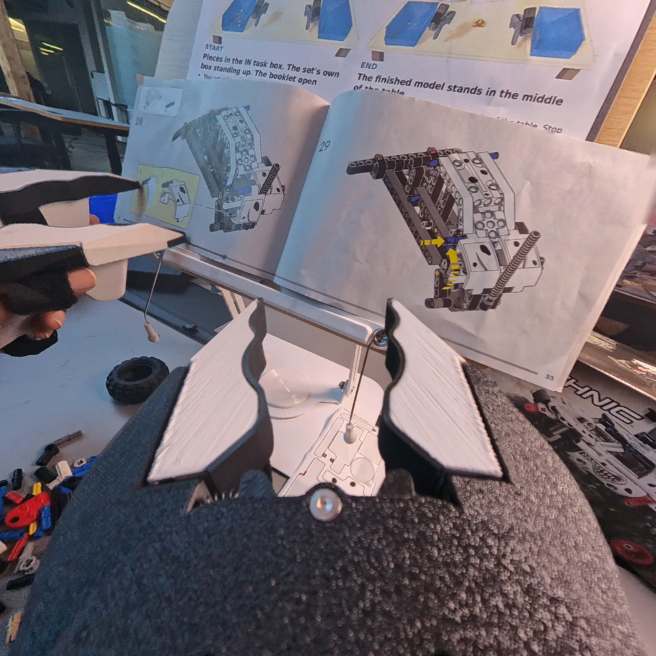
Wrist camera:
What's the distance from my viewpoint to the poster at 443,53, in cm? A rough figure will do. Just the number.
16
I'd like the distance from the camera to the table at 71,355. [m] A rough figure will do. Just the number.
0.33
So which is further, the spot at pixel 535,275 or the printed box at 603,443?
printed box at 603,443
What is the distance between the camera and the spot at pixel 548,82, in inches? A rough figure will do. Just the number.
6
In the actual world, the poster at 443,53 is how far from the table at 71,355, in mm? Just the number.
452
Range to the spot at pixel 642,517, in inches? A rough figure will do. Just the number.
9
